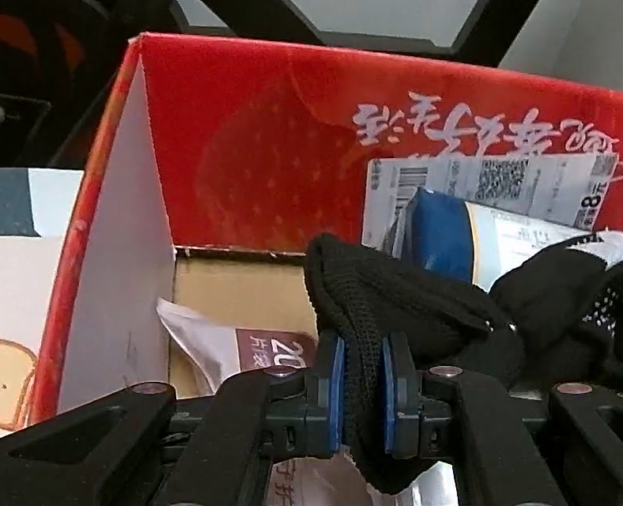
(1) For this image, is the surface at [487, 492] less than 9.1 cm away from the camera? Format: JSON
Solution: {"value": true}
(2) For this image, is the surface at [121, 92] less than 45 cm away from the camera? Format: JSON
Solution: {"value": true}
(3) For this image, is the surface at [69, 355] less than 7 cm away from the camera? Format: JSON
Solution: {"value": false}
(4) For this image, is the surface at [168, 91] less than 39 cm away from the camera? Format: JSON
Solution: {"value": true}
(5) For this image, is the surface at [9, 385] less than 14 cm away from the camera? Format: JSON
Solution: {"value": false}
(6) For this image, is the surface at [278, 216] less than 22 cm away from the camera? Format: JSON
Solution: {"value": false}
